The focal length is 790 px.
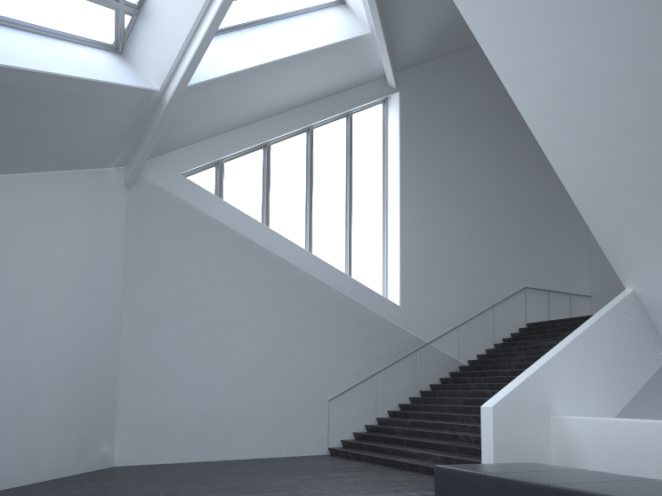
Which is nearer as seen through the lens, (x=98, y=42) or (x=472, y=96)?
(x=98, y=42)

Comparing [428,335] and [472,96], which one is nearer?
[428,335]

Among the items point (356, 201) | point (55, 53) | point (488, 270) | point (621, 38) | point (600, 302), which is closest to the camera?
point (621, 38)

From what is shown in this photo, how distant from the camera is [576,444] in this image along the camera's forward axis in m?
13.0

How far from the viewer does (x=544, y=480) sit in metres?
8.12

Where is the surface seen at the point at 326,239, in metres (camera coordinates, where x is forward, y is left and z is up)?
(20.11, 0.12, 0.21)

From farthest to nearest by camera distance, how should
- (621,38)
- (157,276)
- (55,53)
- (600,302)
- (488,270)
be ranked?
1. (600,302)
2. (488,270)
3. (157,276)
4. (55,53)
5. (621,38)

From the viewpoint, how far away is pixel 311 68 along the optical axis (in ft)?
59.6

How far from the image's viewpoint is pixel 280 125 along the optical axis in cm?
1895

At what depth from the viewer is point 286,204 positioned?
19486mm

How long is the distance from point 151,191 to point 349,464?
6988 mm

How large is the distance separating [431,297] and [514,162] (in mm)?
5772

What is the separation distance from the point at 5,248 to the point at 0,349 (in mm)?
1521

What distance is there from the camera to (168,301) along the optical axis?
1652cm

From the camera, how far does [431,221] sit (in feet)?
71.2

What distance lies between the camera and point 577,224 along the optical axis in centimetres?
2595

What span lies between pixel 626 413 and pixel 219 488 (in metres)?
16.1

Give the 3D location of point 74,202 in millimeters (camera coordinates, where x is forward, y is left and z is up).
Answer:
(14134, 4540, 805)

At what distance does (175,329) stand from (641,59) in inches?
406

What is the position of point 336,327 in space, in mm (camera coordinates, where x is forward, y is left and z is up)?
(19151, -142, -1941)

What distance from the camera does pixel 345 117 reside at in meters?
21.0

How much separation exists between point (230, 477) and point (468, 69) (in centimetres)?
1484
